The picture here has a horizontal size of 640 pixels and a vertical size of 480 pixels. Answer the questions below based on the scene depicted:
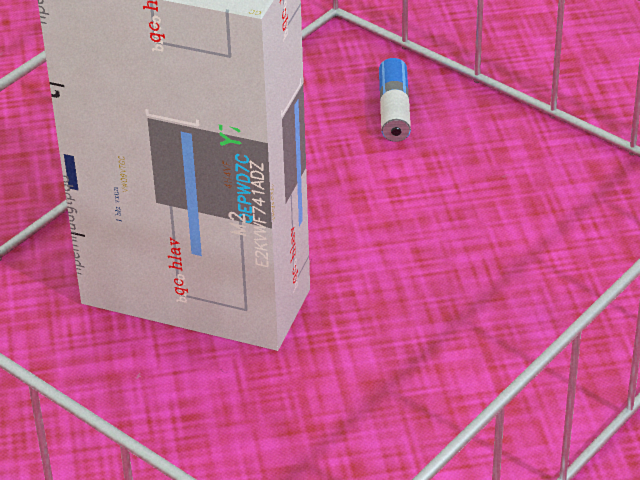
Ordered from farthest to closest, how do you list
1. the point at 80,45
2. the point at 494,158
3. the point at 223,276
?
the point at 494,158 > the point at 223,276 > the point at 80,45

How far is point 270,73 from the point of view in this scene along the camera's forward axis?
73.6 centimetres

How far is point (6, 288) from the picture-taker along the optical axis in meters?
0.86

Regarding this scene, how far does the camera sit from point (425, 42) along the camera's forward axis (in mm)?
996

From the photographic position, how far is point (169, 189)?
78.7 cm

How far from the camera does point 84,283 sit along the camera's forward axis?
2.769 ft

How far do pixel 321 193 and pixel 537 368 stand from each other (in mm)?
239

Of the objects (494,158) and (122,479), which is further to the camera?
(494,158)

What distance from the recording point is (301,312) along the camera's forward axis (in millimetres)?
848

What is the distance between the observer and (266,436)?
793 mm

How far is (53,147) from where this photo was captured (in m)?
0.94

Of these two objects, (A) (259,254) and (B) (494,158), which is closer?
(A) (259,254)

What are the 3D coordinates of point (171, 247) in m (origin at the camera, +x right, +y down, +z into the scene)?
(-0.063, 0.003, 0.810)

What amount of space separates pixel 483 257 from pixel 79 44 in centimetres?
22.4

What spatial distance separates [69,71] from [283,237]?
114 millimetres

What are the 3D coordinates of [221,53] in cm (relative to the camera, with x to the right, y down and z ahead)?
(-3.8, -7.1, 73.0)

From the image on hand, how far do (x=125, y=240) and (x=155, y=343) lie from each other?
0.05 meters

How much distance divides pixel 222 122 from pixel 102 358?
0.14 metres

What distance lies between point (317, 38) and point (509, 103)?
11.2 centimetres

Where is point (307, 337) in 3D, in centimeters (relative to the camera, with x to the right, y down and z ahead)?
(-0.5, 4.3, 83.6)

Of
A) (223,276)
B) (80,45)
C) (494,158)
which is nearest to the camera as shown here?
(80,45)

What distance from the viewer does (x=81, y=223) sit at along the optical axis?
32.25 inches
